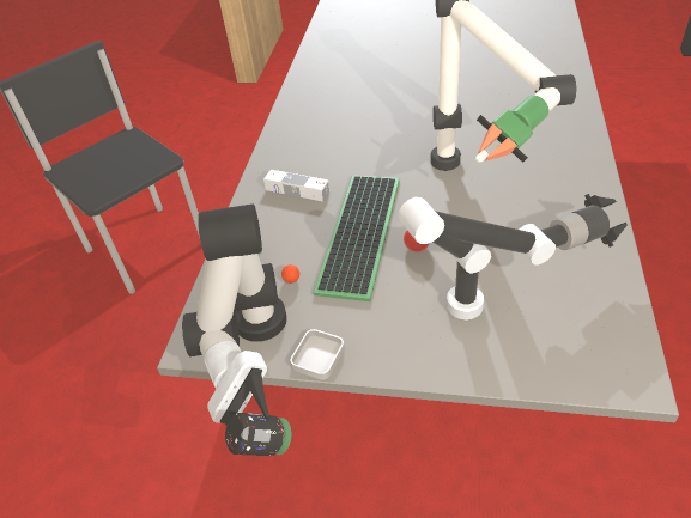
Prompt: In this photo, does the tray at (317, 354) lie less than 60 centimeters from the point the shot was taken from?
Response: nope

Prompt: Determine the distance from the box at (297, 184) to the jar at (258, 434).
Response: Just about 79 centimeters.

Prompt: What's the depth of point (497, 120) in this frame?
Response: About 121 centimeters.

Prompt: Guess how far the keyboard at (358, 239) is from the lens.
Response: Estimated at 150 centimeters.

